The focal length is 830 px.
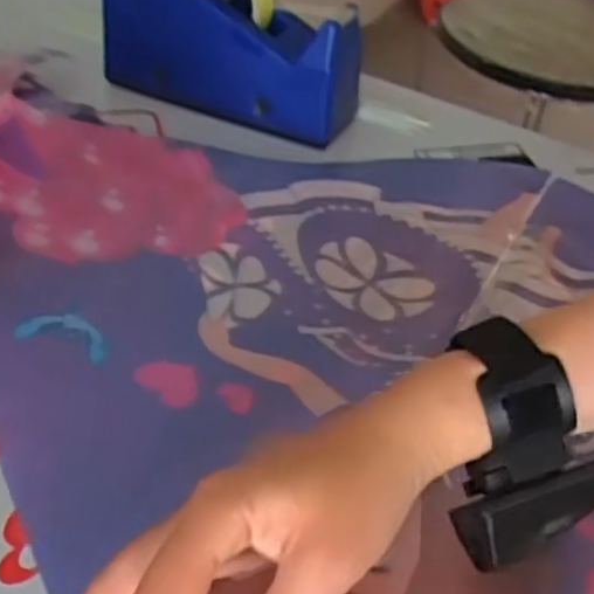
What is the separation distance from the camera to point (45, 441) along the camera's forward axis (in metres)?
0.412

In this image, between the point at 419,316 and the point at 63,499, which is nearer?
the point at 63,499

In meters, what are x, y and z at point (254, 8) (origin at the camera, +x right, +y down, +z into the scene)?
(-0.033, -0.222, 0.640)

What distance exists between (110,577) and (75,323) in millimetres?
218

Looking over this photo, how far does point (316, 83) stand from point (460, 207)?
145 millimetres

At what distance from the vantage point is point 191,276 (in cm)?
52.5

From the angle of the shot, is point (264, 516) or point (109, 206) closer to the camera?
point (264, 516)

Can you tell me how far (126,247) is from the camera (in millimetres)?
546

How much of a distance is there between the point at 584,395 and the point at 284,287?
23.5 centimetres

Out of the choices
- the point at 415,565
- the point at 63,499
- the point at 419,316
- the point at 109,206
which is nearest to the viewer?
the point at 415,565

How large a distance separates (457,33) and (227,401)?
719mm

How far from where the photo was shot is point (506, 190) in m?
0.620

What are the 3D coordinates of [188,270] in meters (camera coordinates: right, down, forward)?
(-0.069, -0.017, 0.528)

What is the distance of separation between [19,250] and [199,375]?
156 mm

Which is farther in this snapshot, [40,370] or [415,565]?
[40,370]

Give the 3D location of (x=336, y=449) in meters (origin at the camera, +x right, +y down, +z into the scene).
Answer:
(0.014, 0.055, 0.296)

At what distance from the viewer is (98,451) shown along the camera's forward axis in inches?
16.17

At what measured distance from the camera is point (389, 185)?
2.029 ft

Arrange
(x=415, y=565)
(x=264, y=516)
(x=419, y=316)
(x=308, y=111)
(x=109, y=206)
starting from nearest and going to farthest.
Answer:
(x=264, y=516), (x=415, y=565), (x=419, y=316), (x=109, y=206), (x=308, y=111)

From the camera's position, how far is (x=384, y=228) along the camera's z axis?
1.897 ft

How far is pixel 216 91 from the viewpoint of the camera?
667 mm

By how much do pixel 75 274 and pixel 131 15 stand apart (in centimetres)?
25.3

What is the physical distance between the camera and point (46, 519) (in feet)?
1.250
